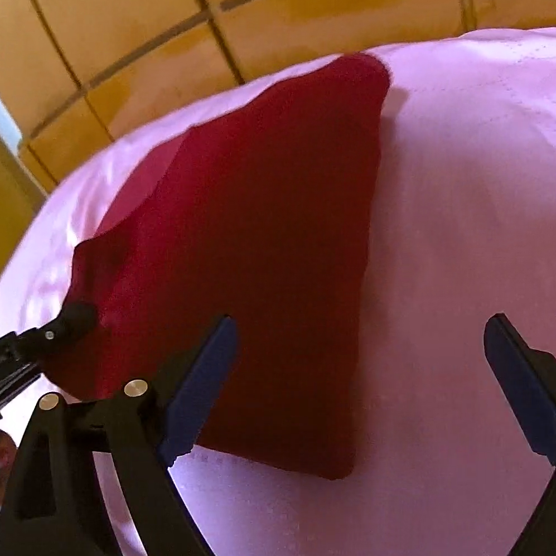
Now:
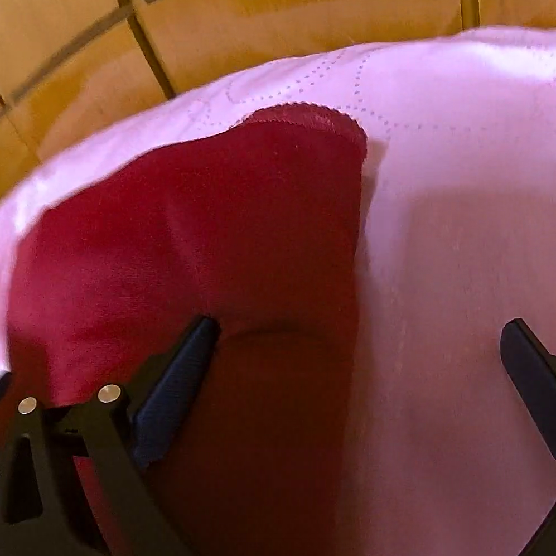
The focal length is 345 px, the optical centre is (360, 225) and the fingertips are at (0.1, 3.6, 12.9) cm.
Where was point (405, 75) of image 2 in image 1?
[416, 63]
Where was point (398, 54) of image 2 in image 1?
[411, 49]
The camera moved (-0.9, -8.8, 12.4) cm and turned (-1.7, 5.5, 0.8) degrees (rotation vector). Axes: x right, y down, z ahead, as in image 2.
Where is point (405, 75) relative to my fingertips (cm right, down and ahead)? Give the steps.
Same point in image 1: (416, 63)
Lens distortion: too large to triangulate
Estimated depth ≈ 25.8 cm
Right of the camera ≈ 3.6 cm
Down from the camera ≈ -12.1 cm
Offset = (right, down, depth) - fingertips = (3.6, -12.1, 25.8) - (0.1, 3.6, 12.9) = (3.5, -15.7, 12.9) cm
Would the fingertips close on that exact spot? no
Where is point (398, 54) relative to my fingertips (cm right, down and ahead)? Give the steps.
Same point in image 1: (411, 49)
Lens distortion: too large to triangulate
Estimated depth ≈ 28.4 cm
Right of the camera ≈ 3.4 cm
Down from the camera ≈ -15.5 cm
Offset = (right, down, depth) - fingertips = (3.4, -15.5, 28.4) - (0.1, 3.6, 12.9) = (3.3, -19.1, 15.5) cm
Would the fingertips close on that exact spot? no
